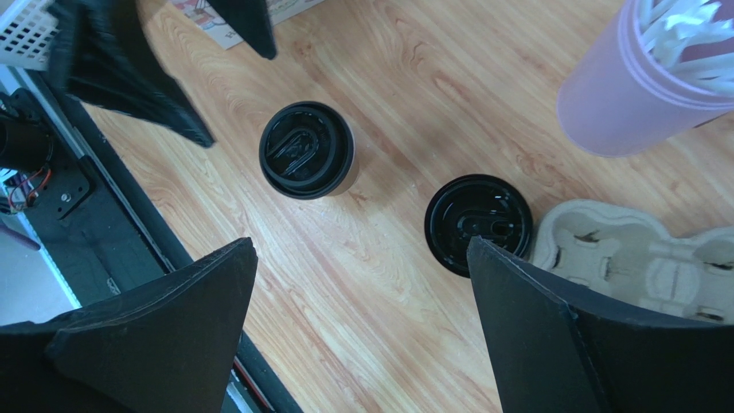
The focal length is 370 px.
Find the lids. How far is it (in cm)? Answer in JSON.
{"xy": [477, 222], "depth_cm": 32.9}
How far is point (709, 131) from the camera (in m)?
0.355
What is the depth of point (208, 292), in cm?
10.4
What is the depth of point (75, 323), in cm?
6.7
